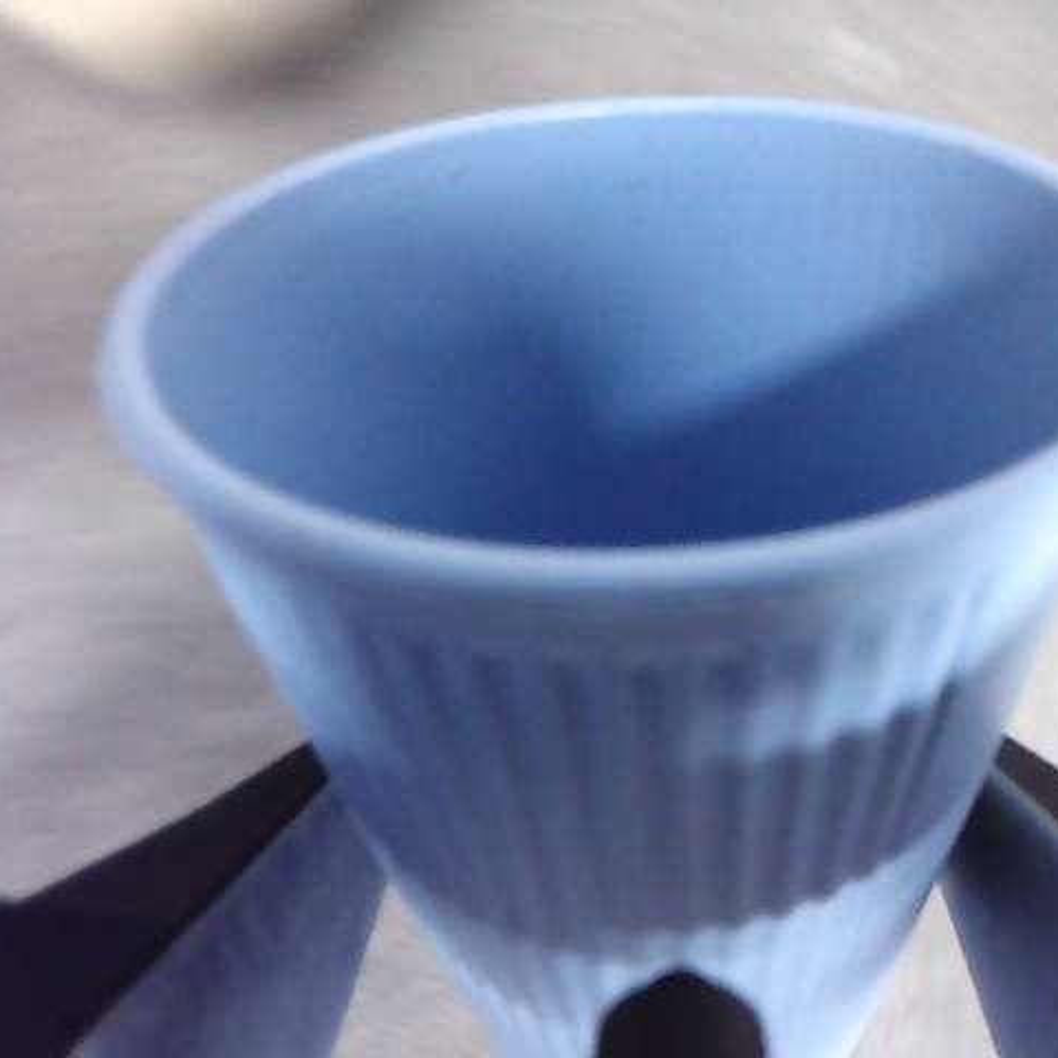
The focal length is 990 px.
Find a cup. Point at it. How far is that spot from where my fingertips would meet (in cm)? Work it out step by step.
Where the fingertips would meet: pixel (664, 717), depth ~ 13.4 cm
Cup: pixel (644, 461), depth ~ 12.9 cm
Ahead = object depth - fingertip depth = 12.9 - 13.4 = -0.5 cm
Right of the fingertips ~ -0.3 cm
Down from the fingertips ~ -3.4 cm
Distance = sqrt(ahead**2 + right**2 + down**2) = sqrt((-0.5)**2 + (-0.3)**2 + (-3.4)**2) = 3.4 cm
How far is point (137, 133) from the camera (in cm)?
13.9
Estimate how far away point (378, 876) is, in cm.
10.9
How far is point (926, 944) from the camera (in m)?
0.057
